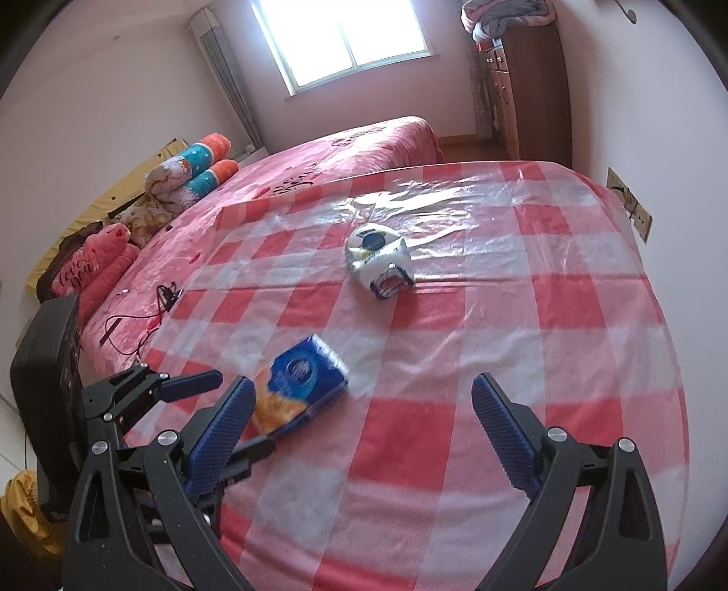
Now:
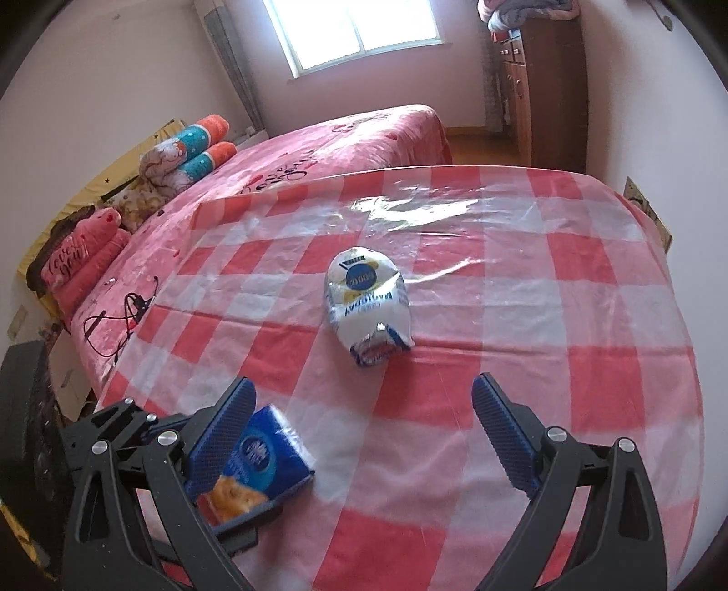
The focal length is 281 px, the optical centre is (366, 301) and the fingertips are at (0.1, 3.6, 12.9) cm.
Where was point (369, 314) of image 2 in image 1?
[382, 260]
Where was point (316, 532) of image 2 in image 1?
[351, 423]
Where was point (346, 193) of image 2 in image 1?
[354, 191]
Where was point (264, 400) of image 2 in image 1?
[302, 336]
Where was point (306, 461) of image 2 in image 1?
[341, 370]
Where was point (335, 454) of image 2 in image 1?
[363, 360]
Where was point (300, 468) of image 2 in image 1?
[337, 376]
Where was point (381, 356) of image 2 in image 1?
[392, 289]
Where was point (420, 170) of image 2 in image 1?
[413, 170]
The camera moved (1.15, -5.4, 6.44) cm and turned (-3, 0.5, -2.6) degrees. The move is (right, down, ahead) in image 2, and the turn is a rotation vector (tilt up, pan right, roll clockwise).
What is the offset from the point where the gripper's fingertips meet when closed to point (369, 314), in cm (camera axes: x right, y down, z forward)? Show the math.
In image 1: (382, 260)
Lens distortion: small
Without the rotation = (382, 260) rotated by (3, -0.5, 2.6) degrees = (382, 246)
Disparity in y = 246 - 314 = -68 px
Pixels from centre = 246 - 301 = -55 px
Depth = (focal length · move down - pixels from centre · move ahead) / disparity = (281 · (-5.4) - (-55) · 6.44) / (-68) = (-1517.4 - (-354.2)) / (-68) = -1163.2 / (-68) = 17.1 cm
Right of the camera = (x - centre x) · depth / focal length = (369 - 366) · 17.1 / 281 = 0.2 cm
Down from the camera = (y - centre y) · depth / focal length = (314 - 301) · 17.1 / 281 = 0.8 cm
From the fingertips = (right, down, depth) - fingertips = (0.2, 0.8, 17.1) - (0.1, 3.6, 12.9) = (0.1, -2.8, 4.2) cm
Between the fingers? no
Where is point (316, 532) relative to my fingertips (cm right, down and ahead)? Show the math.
In image 1: (351, 423)
Lens distortion: too large to triangulate
Depth by eye ≈ 11.1 cm
Right of the camera ≈ -2.7 cm
Down from the camera ≈ 12.4 cm
From the fingertips = (right, down, depth) - fingertips = (-2.7, 12.4, 11.1) - (0.1, 3.6, 12.9) = (-2.8, 8.8, -1.8) cm
Between the fingers? no
